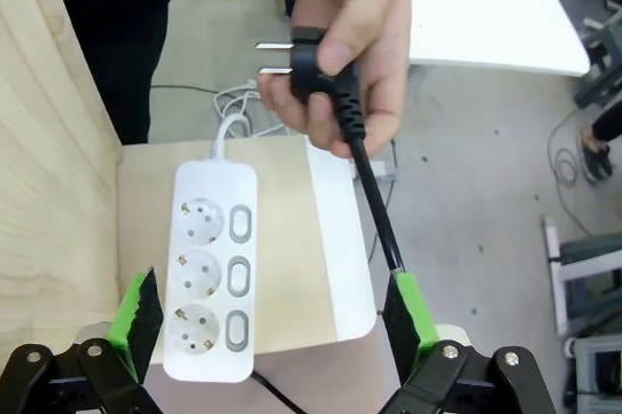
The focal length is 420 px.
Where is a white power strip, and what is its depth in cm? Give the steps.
Position in the image: (212, 252)
Endpoints: (169, 269), (255, 272)
Apparent size = √((255 − 169)² + (272 − 269)²) = 86 px
Actual size ≈ 6.6 cm
Depth = focal length × actual size / apparent size = 420 × 6.6 / 86 = 32.2 cm
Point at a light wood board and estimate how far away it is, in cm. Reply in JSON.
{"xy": [4, 147], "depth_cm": 12.9}
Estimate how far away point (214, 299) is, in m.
0.300
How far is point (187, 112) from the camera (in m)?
1.424
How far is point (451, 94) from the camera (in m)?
1.619
